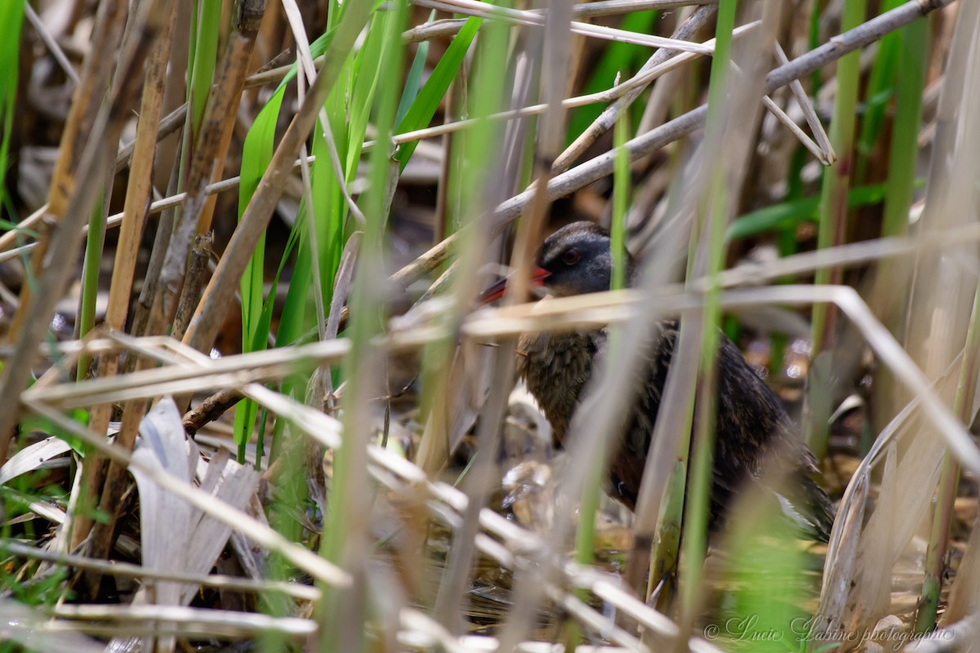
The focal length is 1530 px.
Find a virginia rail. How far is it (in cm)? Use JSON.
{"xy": [737, 393], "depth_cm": 78.0}
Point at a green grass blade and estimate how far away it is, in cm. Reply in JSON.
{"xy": [436, 86], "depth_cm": 64.8}
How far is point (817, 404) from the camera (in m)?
0.862
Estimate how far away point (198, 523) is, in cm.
57.8
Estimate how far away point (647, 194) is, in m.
1.009
